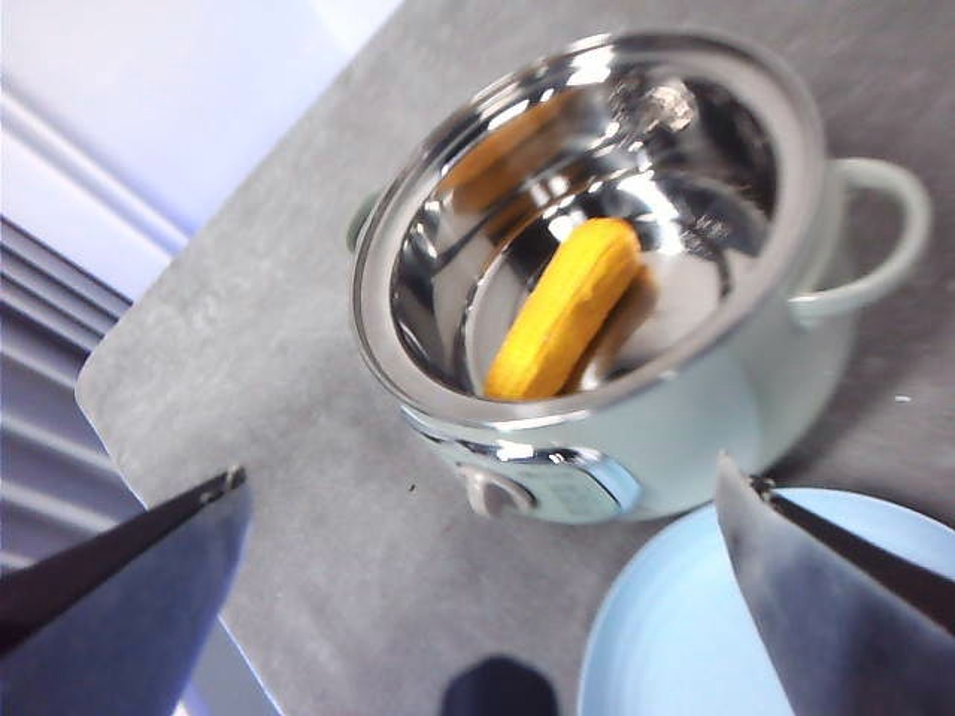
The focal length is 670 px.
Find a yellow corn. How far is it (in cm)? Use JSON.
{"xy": [569, 305], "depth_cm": 35.9}
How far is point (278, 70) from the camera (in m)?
1.208
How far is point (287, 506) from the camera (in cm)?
49.4
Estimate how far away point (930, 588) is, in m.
0.088
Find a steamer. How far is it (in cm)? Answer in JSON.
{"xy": [702, 431], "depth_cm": 28.1}
